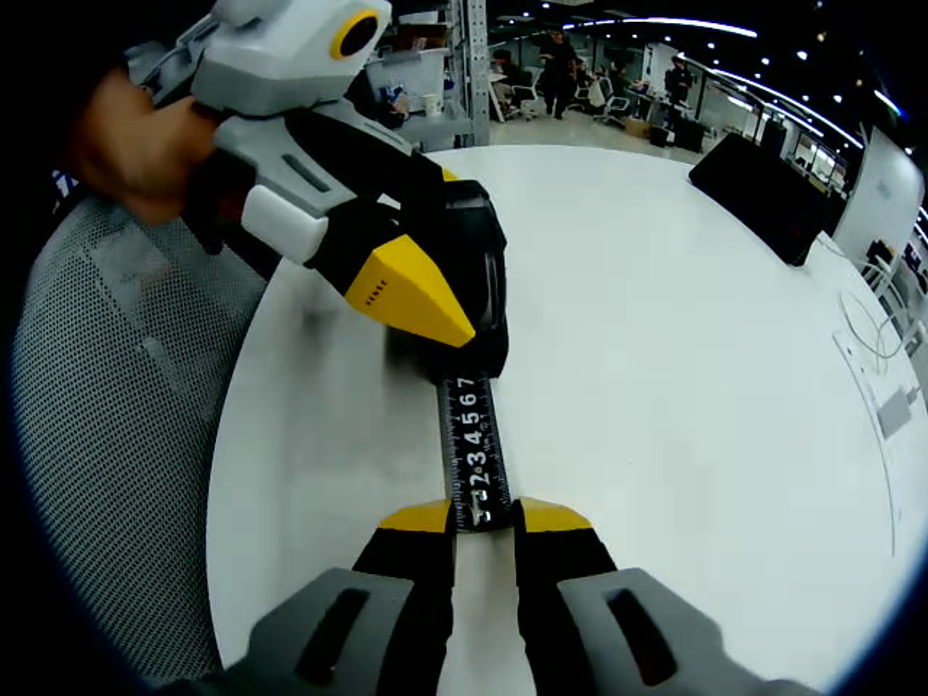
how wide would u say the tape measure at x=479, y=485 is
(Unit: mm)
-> 24 millimetres
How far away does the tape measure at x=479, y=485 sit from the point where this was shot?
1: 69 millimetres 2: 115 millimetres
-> 2: 115 millimetres
